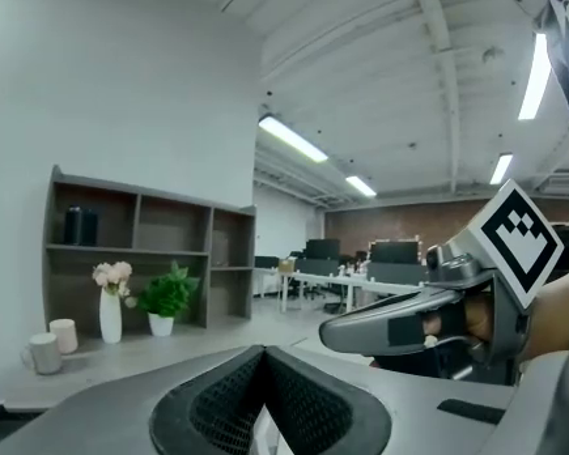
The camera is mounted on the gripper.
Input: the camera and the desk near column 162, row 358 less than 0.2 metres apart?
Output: no
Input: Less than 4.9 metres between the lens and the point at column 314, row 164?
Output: yes
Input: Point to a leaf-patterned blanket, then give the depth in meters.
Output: I don't see a leaf-patterned blanket.
